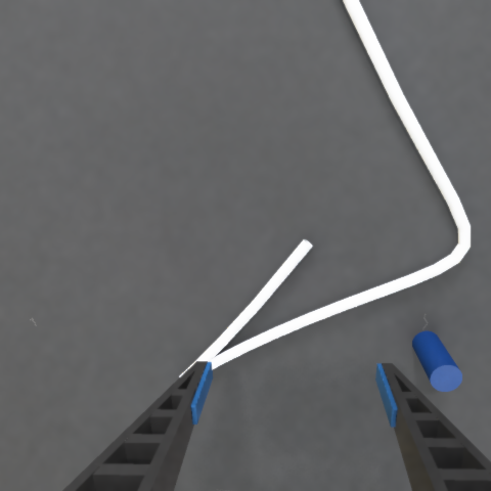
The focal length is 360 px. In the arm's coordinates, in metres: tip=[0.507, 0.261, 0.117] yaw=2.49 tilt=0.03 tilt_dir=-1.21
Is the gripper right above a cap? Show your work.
Cap: pixel (437, 361)
Where the gripper would land: (296, 319)
Gap right in the image ≈ 0.066 m
Gap up in the image ≈ -0.007 m
Image right, in the arm's axes = (cos(yaw), sin(yaw)) = (cos(2.49), sin(2.49)) = (-0.795, 0.606)
Image up, in the arm's axes = (-sin(yaw), cos(yaw)) = (-0.606, -0.795)
Move = gap right × image right + gap up × image up = 0.066 × (-0.795, 0.606) + (-0.007) × (-0.606, -0.795) = (-0.048, 0.046) m
New position = tip + move = (0.507, 0.261) + (-0.048, 0.046) = (0.459, 0.307) m
Length of the move = √((-0.048)² + 0.046²) = 0.066 m
Lined up (within 0.02 m)? 0.066 ≥ 0.02, so no
